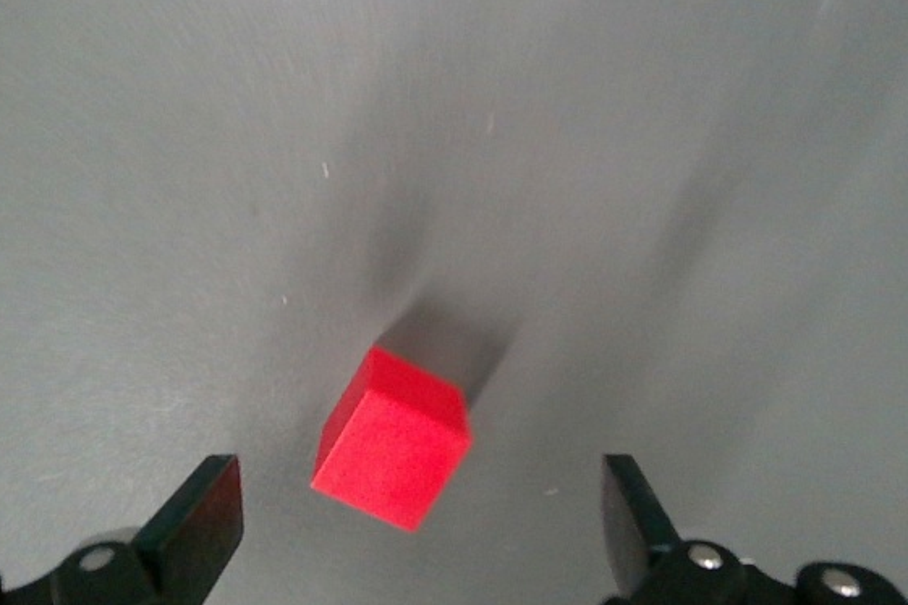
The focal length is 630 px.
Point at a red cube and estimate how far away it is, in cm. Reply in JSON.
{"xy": [397, 440], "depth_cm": 17.3}
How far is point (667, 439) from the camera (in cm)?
21.8
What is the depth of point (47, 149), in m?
0.180
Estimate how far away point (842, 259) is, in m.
0.208
